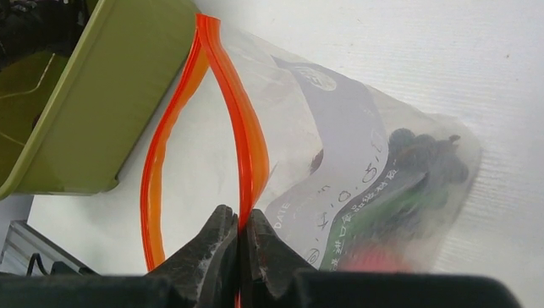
Depth estimate for the tub seen at [58, 110], please. Use a full sentence.
Answer:
From the lens, the tub seen at [58, 110] is about 39.7 centimetres away.
Guess how far pixel [531, 274] is from the lens. Use a full sentence.
Answer:
The range from the camera to pixel [531, 274] is 29.7 centimetres.
Which sits in front relative to the camera, pixel [273, 41] or pixel [124, 205]? Use a full sentence.
Answer:
When pixel [273, 41] and pixel [124, 205] are compared by distance to the camera, the closer is pixel [273, 41].
what is distance of pixel [314, 16] to the camera
Use a full sentence.
Answer:
Pixel [314, 16] has a depth from the camera of 43.7 centimetres.
If I'm looking through this camera, how far away is pixel [227, 255]? Use a full sentence.
Answer:
Seen from the camera, pixel [227, 255] lies at a depth of 9.8 centimetres.
What's the straight distance from the tub seen at [58, 110] over to pixel [321, 39]? Use a full sentence.
Answer:
From the tub seen at [58, 110] to pixel [321, 39] it is 31.0 centimetres.
what depth is pixel [145, 1] at
Use a full sentence.
Answer:
From the viewpoint of this photo, pixel [145, 1] is 40.3 centimetres away.
